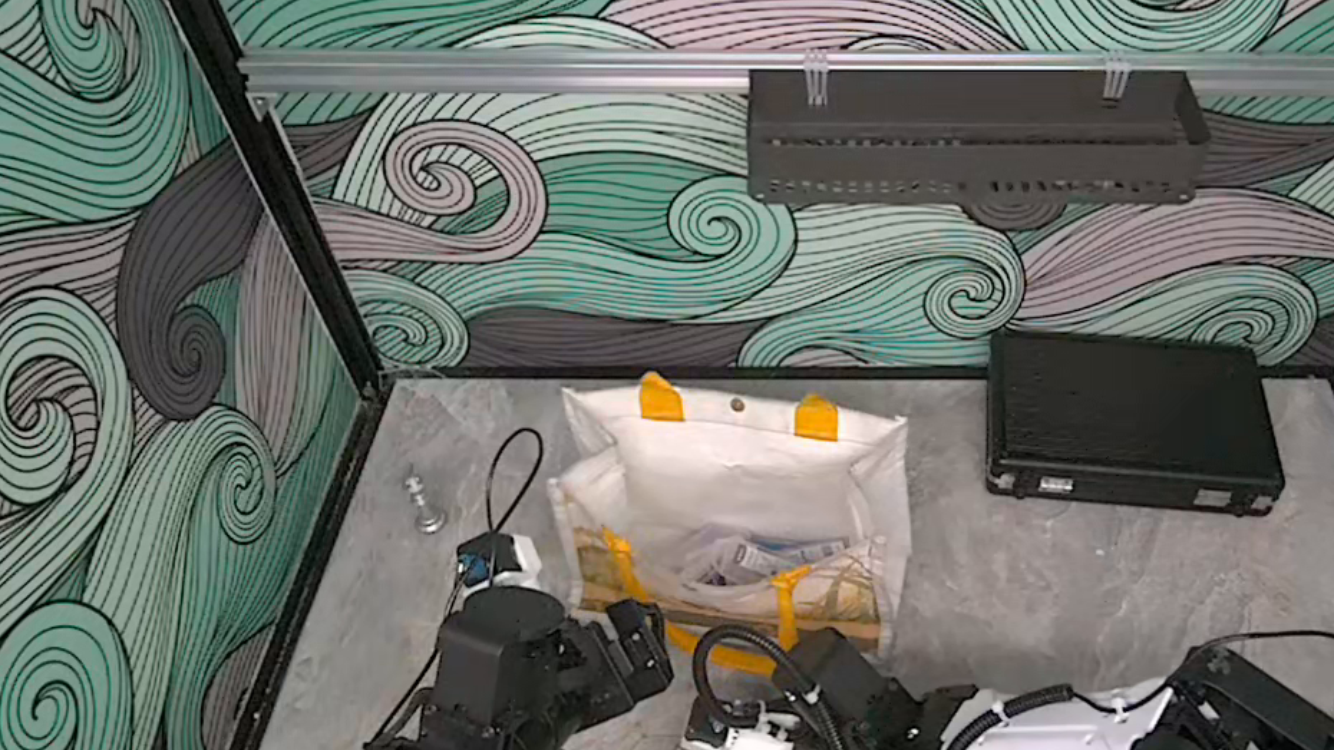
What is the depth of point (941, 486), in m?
1.13
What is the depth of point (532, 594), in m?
0.62
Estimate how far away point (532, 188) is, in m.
1.10
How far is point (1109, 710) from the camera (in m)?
0.57
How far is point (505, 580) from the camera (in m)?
0.68
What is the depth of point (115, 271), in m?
0.84
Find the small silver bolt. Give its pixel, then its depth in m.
(429, 524), 1.085 m
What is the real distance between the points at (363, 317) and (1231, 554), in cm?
100.5
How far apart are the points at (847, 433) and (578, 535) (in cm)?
25.4
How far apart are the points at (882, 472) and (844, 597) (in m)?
0.12
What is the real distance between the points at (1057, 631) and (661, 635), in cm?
44.1
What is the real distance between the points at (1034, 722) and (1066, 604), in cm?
43.6
